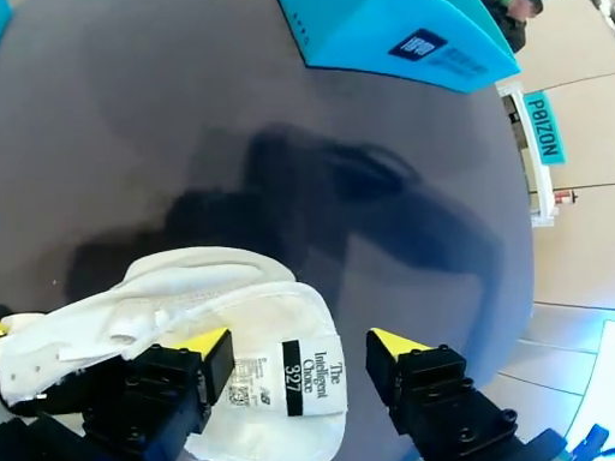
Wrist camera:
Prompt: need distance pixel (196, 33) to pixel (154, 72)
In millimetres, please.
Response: 62 mm

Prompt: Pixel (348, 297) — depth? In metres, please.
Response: 0.231 m

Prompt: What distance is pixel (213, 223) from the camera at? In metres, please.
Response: 0.181 m

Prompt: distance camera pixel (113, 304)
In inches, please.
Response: 3.6 in

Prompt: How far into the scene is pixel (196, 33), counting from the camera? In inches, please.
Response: 6.7 in

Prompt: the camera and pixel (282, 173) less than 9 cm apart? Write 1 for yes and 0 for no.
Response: 0

